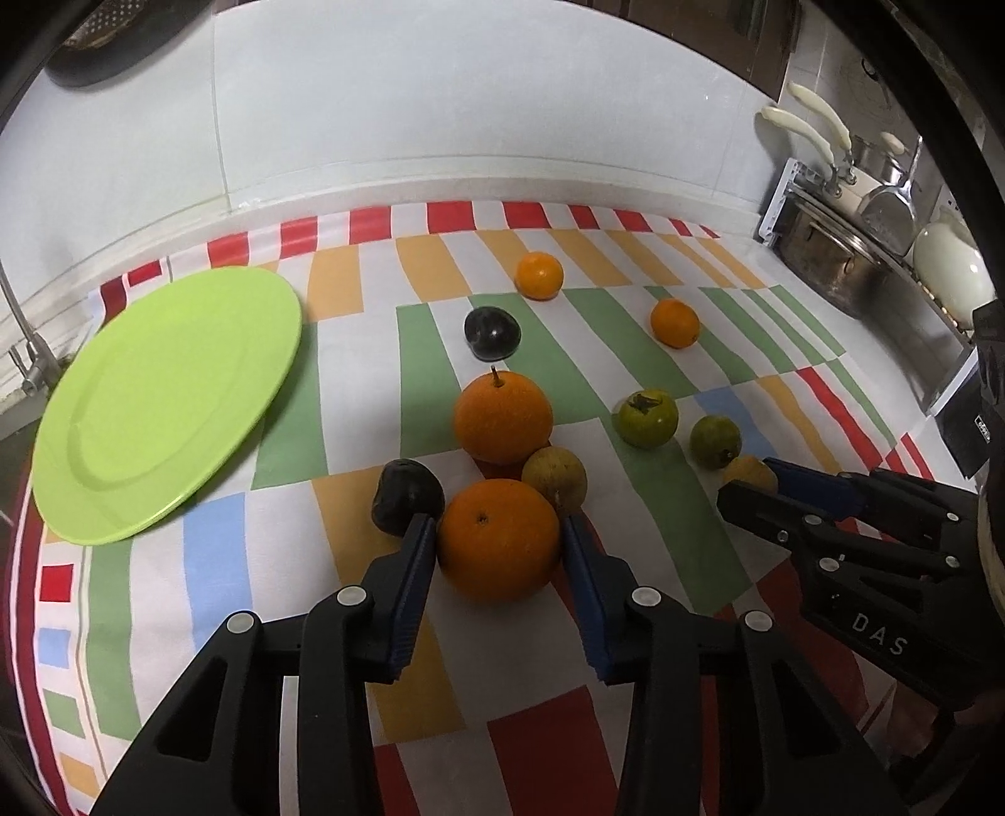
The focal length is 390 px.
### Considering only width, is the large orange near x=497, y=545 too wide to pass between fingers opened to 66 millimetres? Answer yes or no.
No.

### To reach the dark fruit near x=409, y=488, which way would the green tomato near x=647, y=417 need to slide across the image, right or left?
left

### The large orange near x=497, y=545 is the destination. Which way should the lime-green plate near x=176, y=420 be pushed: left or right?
right

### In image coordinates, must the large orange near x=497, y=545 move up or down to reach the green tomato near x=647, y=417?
up

